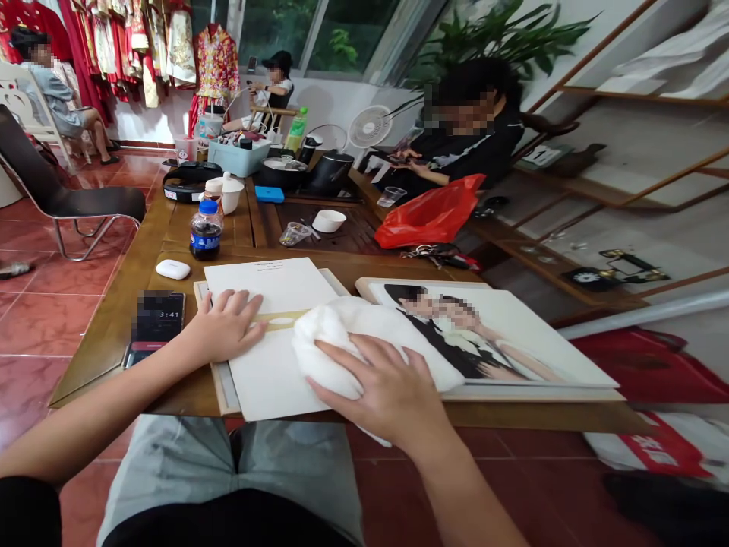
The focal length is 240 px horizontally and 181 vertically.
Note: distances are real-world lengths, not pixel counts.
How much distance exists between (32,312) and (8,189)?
1318 millimetres

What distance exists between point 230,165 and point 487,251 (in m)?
1.78

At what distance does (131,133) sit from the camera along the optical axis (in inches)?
84.66

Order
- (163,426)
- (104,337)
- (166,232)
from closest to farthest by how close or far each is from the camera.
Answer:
1. (104,337)
2. (163,426)
3. (166,232)

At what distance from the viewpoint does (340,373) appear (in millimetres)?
284

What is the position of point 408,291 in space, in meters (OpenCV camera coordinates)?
(0.067, 0.043, 0.543)

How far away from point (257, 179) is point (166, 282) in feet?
2.38

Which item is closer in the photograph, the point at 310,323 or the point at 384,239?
the point at 310,323

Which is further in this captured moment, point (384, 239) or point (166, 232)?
point (384, 239)

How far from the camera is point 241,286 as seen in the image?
36.6cm

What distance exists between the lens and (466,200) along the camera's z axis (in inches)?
30.51

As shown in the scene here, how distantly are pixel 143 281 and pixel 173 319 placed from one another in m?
0.13

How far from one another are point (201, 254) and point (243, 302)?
0.19 metres

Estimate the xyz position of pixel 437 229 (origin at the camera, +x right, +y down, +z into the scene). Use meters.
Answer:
(0.159, -0.146, 0.833)

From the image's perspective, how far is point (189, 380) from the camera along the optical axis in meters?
0.25

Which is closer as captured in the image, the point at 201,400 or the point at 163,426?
the point at 201,400

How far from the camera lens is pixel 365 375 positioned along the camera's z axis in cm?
28.8

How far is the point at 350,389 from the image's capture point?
0.917ft

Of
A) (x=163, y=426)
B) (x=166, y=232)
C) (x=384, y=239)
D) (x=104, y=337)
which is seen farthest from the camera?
(x=384, y=239)

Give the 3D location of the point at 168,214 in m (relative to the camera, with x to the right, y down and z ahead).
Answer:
(-0.446, -0.215, 0.499)

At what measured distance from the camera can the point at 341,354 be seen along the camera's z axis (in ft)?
0.97

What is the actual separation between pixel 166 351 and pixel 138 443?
0.30m

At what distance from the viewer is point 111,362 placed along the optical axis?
0.680ft
